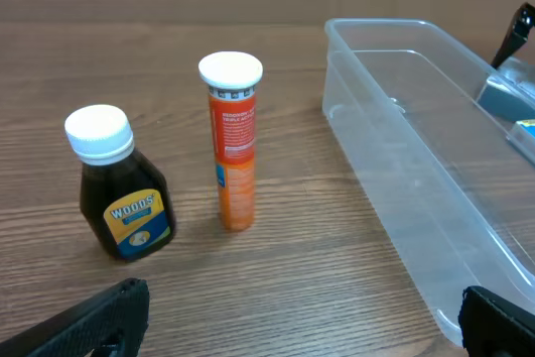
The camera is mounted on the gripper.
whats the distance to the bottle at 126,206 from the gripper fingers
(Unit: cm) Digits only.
15.0
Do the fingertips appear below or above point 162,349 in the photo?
above
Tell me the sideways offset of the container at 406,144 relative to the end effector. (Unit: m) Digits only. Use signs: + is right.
+0.073
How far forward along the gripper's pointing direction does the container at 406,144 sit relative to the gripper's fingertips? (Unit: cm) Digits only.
14.8
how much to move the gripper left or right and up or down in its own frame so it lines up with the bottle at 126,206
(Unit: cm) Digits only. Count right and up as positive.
(-10.8, -2.8)
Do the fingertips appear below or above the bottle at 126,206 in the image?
below
